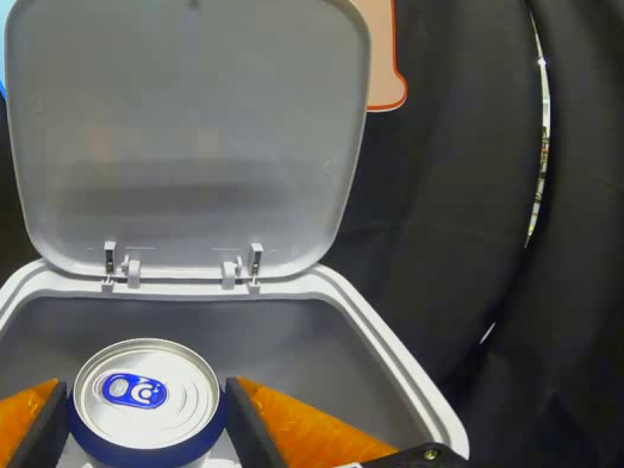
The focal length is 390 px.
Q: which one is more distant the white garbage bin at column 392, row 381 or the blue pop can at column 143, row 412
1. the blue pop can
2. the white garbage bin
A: 2
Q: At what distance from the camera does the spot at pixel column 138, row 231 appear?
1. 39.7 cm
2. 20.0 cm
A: 2
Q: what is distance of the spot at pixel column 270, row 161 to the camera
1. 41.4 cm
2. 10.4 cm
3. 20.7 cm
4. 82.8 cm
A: 3
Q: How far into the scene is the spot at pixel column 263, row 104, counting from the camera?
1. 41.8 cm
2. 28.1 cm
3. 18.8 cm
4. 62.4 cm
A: 3
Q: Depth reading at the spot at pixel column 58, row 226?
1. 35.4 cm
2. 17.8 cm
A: 2
